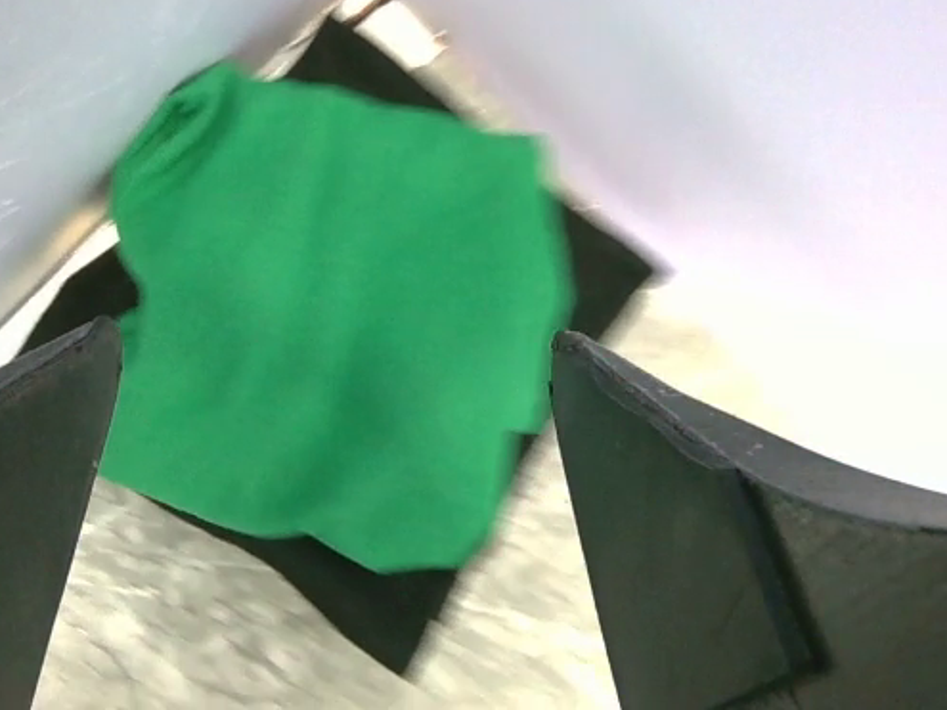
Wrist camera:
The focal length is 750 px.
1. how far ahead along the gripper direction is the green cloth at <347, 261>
It's 12.1 cm.
